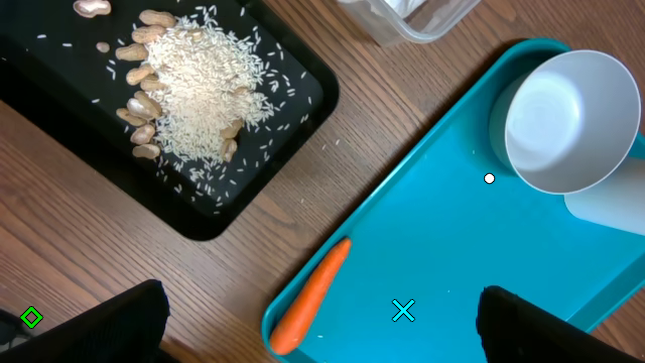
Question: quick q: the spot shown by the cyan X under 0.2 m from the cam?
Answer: nope

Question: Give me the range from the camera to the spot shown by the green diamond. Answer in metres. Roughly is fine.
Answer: about 0.33 m

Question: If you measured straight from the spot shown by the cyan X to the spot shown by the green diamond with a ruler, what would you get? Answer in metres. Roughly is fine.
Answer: about 0.38 m

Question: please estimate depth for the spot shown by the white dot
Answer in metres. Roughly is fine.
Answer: about 0.33 m

